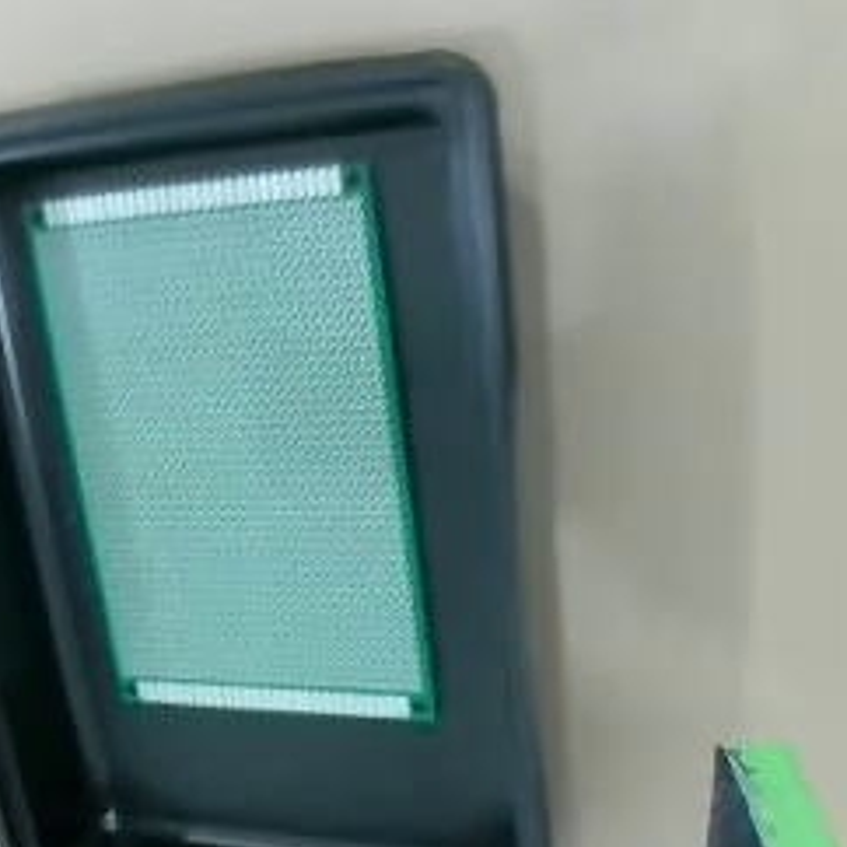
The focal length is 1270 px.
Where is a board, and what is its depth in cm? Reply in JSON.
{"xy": [222, 449], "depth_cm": 26.7}
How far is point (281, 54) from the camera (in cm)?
23.5
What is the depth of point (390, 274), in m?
0.242
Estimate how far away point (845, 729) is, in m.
0.247
